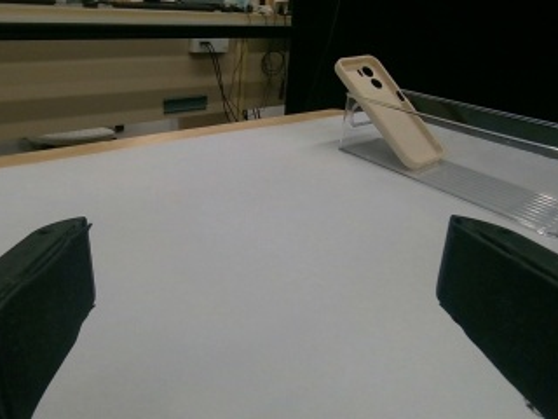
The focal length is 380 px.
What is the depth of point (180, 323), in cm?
22.2
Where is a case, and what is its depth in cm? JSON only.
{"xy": [386, 110], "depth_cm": 46.6}
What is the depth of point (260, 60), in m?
1.762
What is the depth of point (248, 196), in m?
0.373
